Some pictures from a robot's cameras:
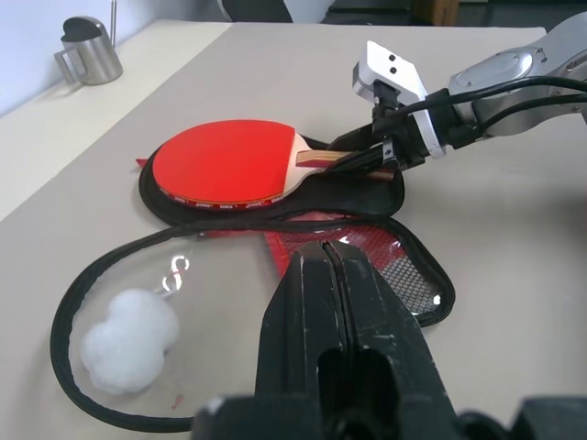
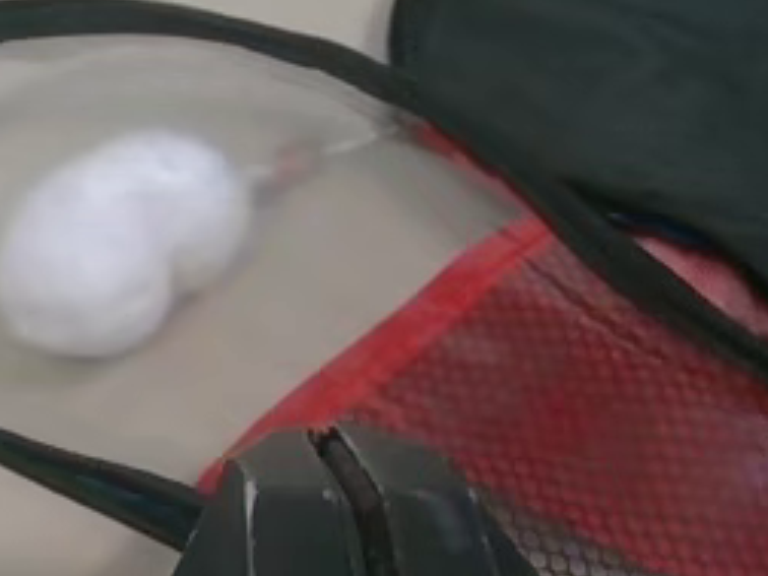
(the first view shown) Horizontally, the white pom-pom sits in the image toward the left.
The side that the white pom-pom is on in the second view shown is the left.
